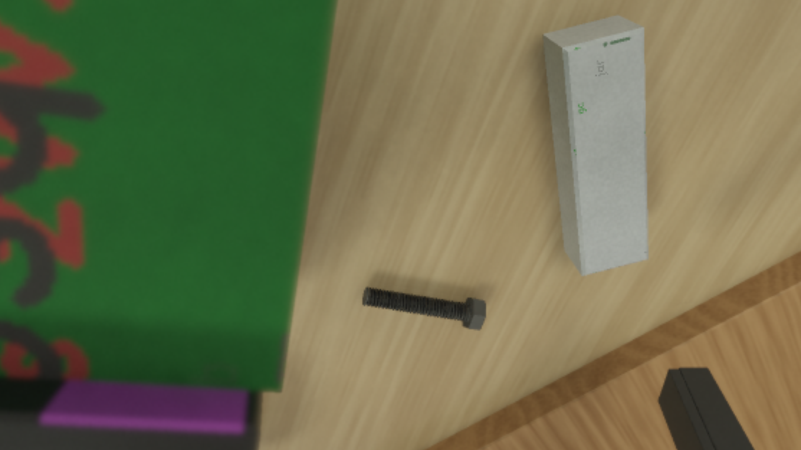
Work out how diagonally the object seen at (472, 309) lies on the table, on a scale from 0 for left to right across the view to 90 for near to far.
16 deg.
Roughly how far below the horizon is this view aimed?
61 deg.
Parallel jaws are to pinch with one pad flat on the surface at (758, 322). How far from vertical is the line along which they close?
0 deg.
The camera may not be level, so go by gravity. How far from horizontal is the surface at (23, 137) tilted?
0 deg.
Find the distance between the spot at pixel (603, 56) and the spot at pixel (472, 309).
6.9 cm.
